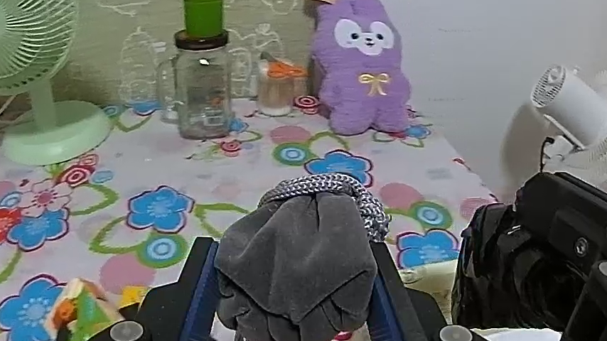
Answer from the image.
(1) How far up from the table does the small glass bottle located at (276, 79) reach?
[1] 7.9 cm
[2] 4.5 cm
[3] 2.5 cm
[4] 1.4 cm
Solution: [1] 7.9 cm
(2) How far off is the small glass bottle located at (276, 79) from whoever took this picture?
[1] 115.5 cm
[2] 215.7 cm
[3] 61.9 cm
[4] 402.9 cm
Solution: [3] 61.9 cm
